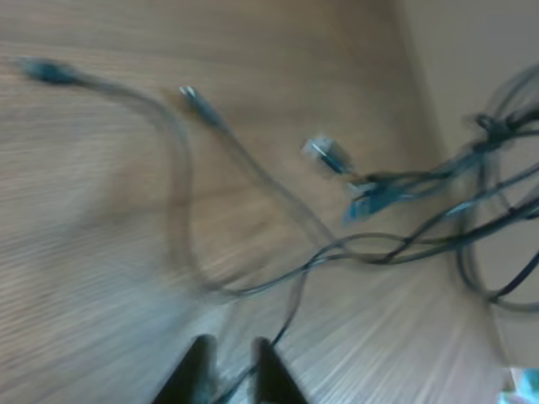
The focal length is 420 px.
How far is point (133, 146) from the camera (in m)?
0.25
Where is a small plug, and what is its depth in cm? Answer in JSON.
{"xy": [48, 70], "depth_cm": 22.0}
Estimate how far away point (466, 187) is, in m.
0.74
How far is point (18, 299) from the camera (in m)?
0.19
